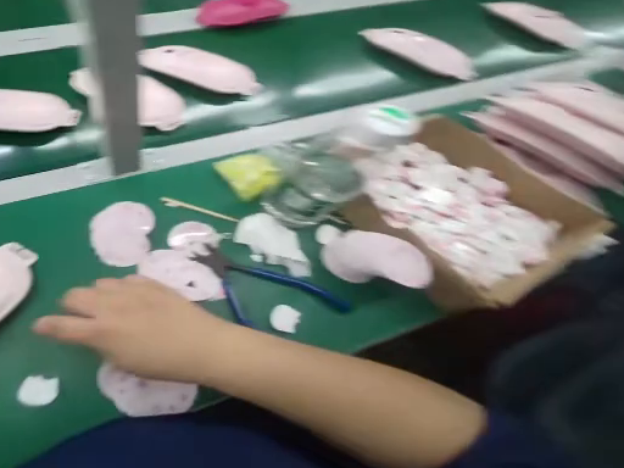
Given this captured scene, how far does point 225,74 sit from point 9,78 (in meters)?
0.378

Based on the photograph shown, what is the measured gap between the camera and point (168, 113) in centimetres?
46.4

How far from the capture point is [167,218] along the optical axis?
40.7 centimetres

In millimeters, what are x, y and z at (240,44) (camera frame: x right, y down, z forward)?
(-104, -426, 601)

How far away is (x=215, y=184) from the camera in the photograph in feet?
1.463

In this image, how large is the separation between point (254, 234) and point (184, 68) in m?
0.349

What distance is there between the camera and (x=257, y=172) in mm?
451

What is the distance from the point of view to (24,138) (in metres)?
0.390

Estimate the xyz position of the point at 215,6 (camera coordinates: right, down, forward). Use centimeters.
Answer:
(-15.2, -54.4, 60.6)

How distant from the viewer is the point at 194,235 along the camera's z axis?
1.350ft

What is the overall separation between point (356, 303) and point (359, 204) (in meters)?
0.131

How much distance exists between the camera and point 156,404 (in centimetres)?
34.0

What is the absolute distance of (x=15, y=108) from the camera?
0.369 metres

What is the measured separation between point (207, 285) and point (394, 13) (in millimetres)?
946

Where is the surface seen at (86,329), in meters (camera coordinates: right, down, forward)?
(-0.161, 0.097, 0.267)

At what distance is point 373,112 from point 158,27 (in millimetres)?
534

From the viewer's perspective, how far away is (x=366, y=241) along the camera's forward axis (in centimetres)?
45.8
